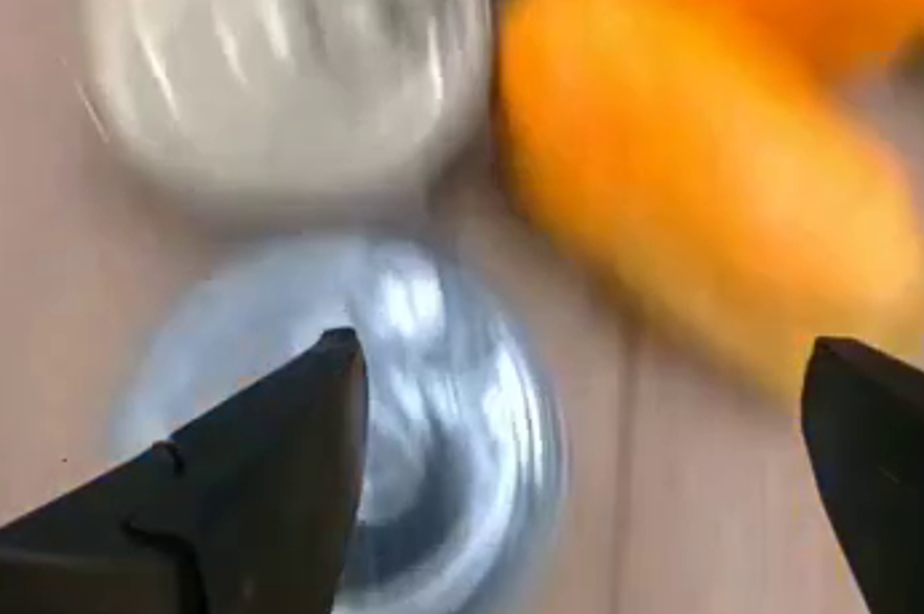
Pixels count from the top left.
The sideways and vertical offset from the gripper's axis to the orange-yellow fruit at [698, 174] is 28 millimeters to the right and 5 millimeters up.
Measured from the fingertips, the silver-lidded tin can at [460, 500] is 63 millimeters away.
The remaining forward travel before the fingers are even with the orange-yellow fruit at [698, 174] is 64 millimeters.
